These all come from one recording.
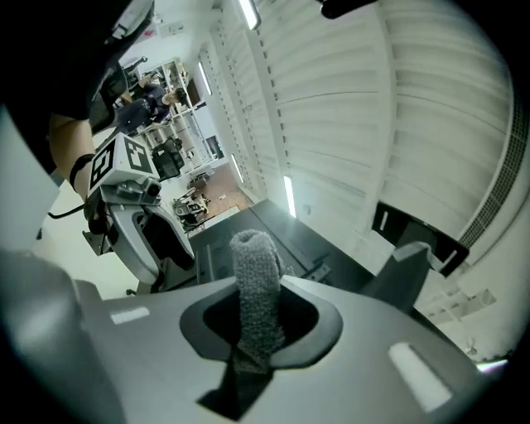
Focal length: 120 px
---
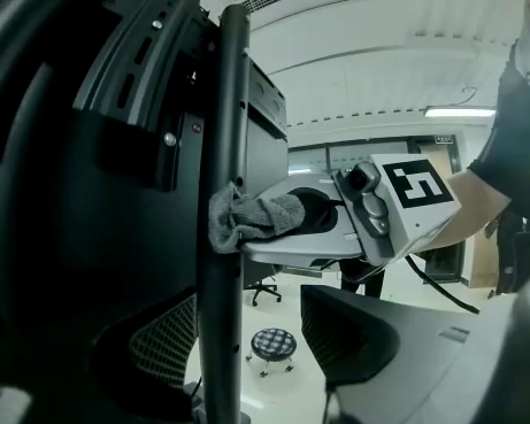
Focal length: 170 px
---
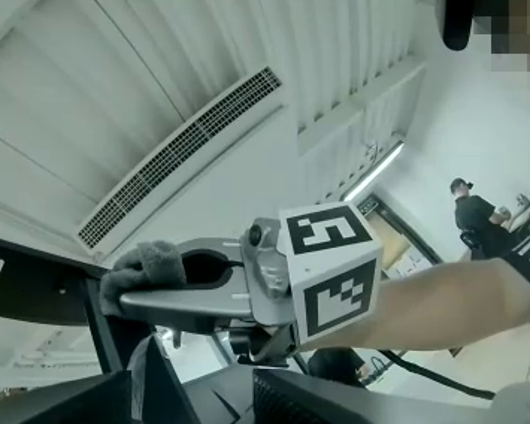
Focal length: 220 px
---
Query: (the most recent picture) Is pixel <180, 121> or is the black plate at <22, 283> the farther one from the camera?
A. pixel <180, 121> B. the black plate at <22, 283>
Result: A
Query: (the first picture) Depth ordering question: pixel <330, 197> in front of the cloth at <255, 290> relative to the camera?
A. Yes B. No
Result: B
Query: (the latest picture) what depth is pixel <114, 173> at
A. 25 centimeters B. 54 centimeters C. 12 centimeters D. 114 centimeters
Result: D
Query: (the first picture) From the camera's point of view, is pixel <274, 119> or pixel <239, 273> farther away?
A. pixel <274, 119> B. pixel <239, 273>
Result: A
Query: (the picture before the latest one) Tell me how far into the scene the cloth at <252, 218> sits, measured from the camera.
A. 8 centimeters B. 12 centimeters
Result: B
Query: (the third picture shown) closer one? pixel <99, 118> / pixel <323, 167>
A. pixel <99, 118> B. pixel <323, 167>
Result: A
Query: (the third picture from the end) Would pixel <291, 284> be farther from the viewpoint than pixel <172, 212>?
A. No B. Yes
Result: A
